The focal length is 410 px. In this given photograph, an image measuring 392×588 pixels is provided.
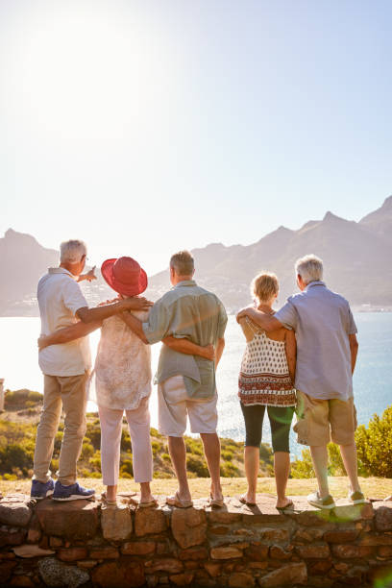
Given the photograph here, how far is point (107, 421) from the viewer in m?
3.49

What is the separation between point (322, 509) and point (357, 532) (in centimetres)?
35

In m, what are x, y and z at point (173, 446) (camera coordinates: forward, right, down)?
(3.48, -0.19, 1.29)

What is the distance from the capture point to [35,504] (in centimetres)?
354

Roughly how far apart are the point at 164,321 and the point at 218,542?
1.91 m

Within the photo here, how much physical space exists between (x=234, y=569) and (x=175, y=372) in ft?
5.63

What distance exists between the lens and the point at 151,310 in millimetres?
3555

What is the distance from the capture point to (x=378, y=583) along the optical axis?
350 centimetres

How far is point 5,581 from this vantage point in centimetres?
343

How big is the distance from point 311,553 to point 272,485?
3209 mm

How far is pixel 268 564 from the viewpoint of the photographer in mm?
3473

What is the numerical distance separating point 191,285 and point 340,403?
167 cm

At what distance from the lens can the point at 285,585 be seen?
11.3ft

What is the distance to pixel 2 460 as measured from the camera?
16.2 m

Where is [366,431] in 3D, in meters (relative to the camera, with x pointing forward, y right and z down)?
(8.98, 3.73, 3.01)

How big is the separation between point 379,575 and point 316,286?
99.5 inches

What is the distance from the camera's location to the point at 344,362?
3578 mm

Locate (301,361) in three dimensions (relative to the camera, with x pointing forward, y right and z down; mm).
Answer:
(3654, 936, 603)
